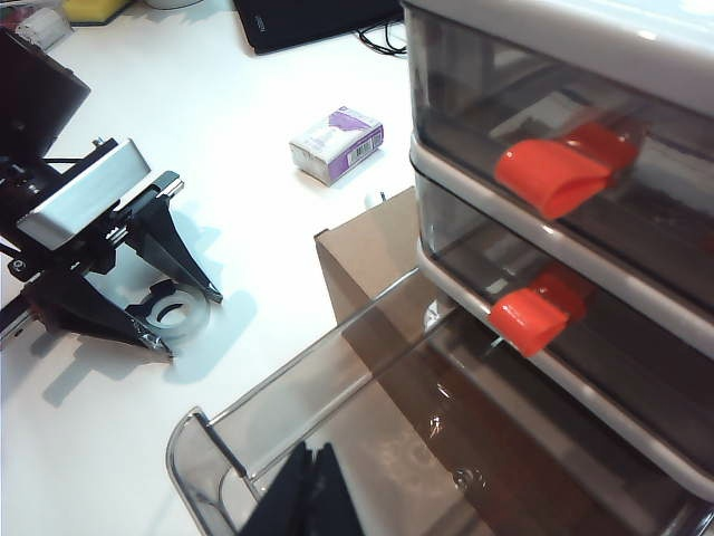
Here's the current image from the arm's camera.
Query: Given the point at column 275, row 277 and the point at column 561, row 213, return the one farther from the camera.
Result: The point at column 275, row 277.
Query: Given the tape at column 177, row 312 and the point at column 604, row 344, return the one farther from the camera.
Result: The tape at column 177, row 312.
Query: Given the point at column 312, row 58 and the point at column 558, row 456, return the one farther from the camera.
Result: The point at column 312, row 58.
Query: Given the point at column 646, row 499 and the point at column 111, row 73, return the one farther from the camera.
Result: The point at column 111, row 73.
